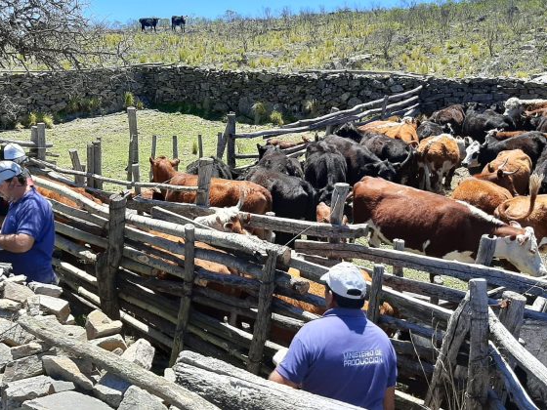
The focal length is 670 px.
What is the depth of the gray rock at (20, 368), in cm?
444.9
